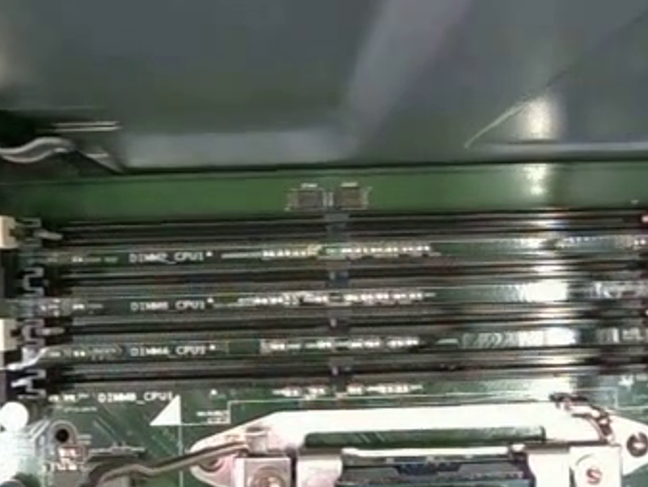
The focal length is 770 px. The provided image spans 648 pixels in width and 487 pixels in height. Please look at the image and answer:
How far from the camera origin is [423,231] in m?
0.169

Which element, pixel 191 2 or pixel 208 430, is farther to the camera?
pixel 208 430

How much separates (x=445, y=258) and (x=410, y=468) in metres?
0.046

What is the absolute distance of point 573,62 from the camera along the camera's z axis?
10.9 cm

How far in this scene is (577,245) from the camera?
171mm

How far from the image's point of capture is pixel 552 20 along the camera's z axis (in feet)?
0.304

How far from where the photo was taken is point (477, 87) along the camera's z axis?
12.1 cm

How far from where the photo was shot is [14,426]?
0.153 meters

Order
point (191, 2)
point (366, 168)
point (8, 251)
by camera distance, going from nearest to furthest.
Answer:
point (191, 2)
point (8, 251)
point (366, 168)

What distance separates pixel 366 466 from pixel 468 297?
4.3cm

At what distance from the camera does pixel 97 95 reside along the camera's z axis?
12.4 centimetres

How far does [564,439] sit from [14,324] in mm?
119

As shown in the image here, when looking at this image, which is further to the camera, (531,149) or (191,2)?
(531,149)

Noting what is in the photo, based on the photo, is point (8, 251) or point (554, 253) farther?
point (554, 253)

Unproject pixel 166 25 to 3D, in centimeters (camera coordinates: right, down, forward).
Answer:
(-1.9, -2.6, 9.3)

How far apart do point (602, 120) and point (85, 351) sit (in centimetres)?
11.4

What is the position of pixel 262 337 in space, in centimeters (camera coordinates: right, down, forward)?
(-1.3, 2.1, 16.5)

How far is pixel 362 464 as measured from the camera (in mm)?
163

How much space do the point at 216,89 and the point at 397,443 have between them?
87 millimetres

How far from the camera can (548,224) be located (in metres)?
0.171

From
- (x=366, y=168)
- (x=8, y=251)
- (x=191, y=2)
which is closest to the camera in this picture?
(x=191, y=2)

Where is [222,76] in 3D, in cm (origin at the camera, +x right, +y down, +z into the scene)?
(-1.5, -2.5, 11.5)

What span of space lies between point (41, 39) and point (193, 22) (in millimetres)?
21
